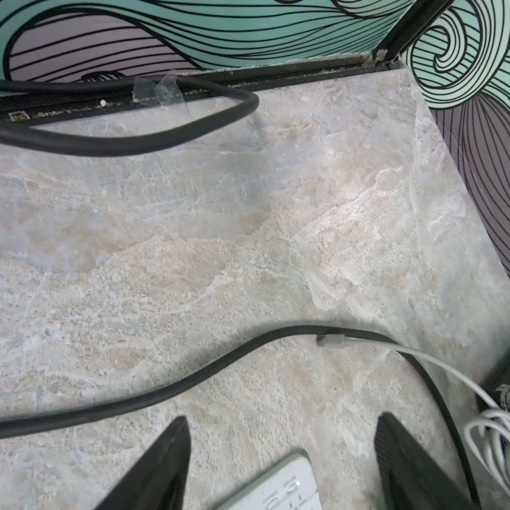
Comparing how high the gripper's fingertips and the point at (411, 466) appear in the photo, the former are higher.
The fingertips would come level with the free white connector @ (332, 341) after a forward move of 130 millimetres.
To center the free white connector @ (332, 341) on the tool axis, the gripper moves 43 millimetres to the right and 83 millimetres down.
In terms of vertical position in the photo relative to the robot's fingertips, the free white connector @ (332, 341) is further up.
